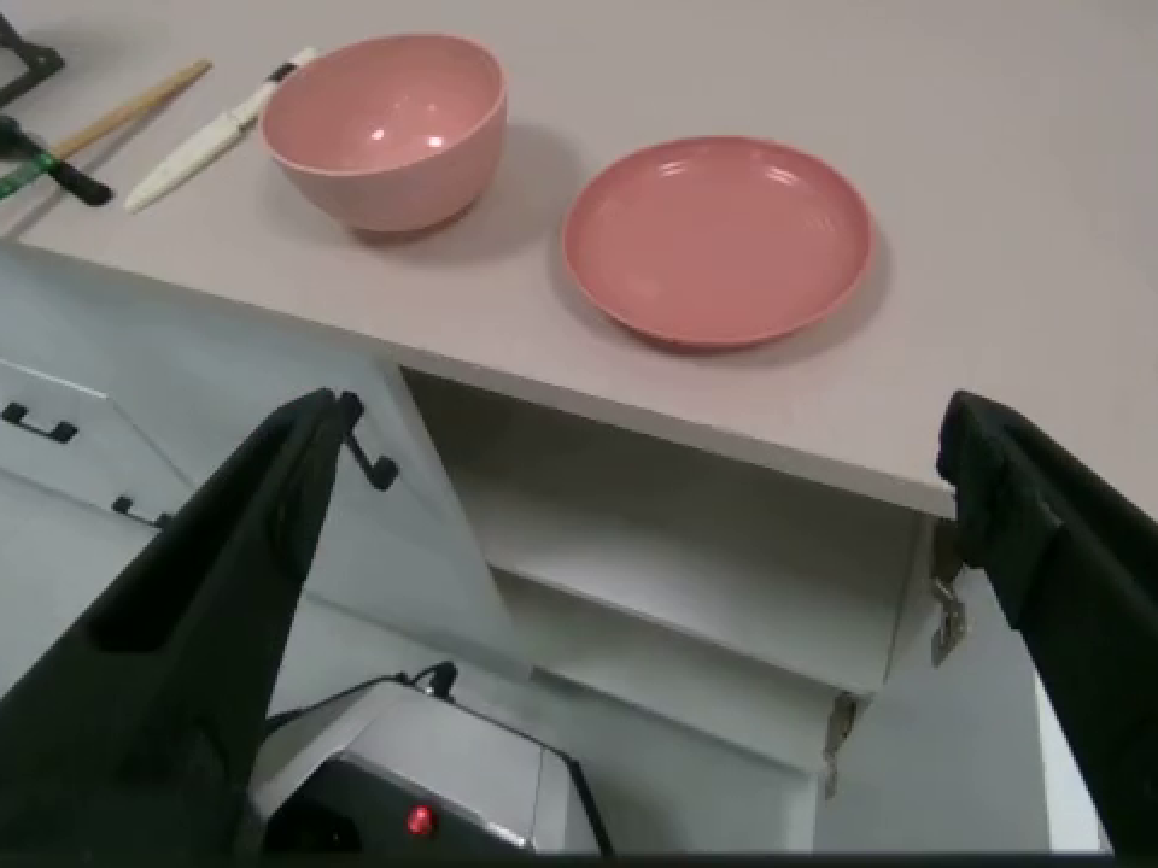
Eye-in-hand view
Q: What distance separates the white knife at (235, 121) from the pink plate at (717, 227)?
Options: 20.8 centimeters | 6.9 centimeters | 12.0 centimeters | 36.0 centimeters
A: 36.0 centimeters
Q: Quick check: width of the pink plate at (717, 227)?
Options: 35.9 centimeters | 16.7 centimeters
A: 16.7 centimeters
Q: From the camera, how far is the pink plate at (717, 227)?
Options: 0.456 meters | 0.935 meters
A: 0.456 meters
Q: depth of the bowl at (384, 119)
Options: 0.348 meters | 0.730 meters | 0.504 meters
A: 0.504 meters
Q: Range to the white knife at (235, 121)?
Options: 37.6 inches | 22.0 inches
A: 22.0 inches
